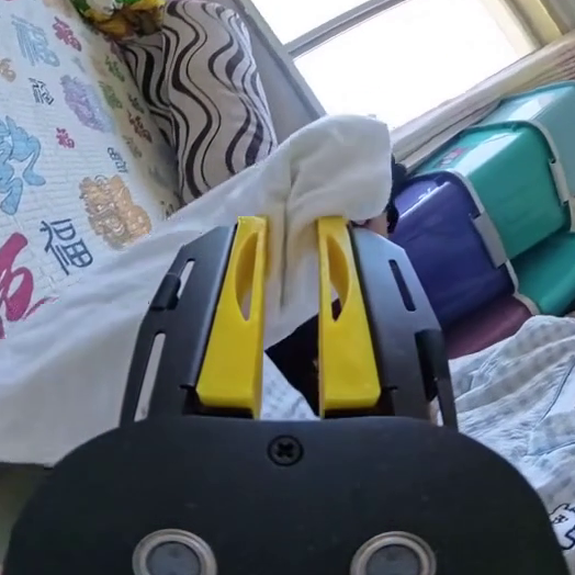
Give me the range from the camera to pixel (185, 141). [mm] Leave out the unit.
1084
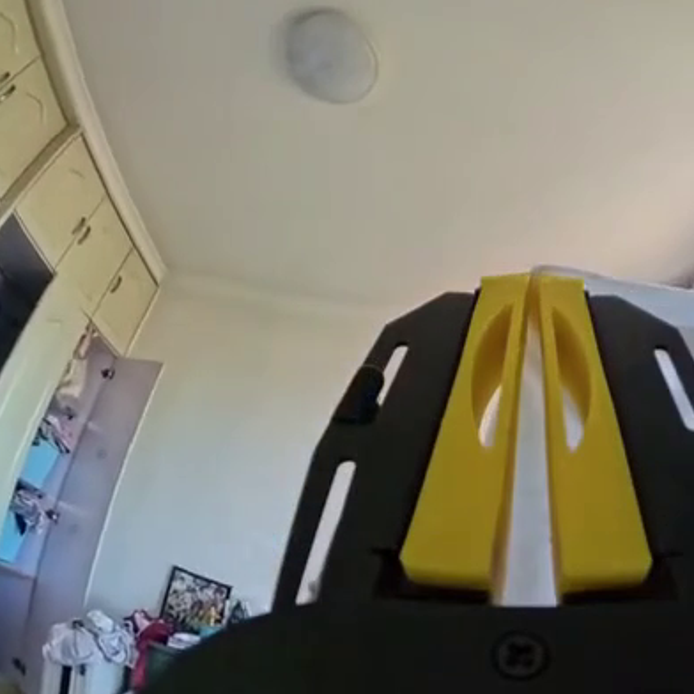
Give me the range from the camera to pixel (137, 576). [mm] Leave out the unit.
3700
